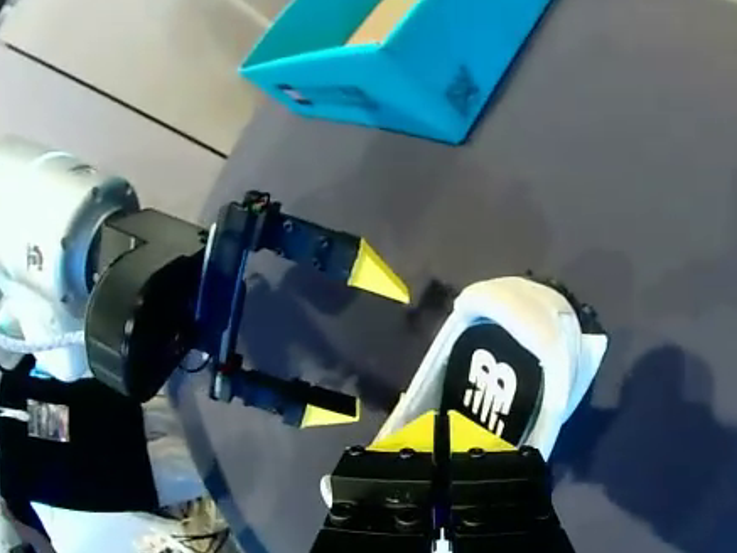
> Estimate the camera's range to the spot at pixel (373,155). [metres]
0.407 m
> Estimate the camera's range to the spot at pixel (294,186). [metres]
0.502 m
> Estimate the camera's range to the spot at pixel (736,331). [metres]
0.139 m
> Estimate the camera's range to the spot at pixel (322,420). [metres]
0.214 m
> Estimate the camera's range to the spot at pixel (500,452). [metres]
0.081 m
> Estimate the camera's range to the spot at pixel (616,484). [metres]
0.170 m
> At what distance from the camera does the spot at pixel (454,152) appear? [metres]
0.331 m
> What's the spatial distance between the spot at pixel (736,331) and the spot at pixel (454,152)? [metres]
0.297 m
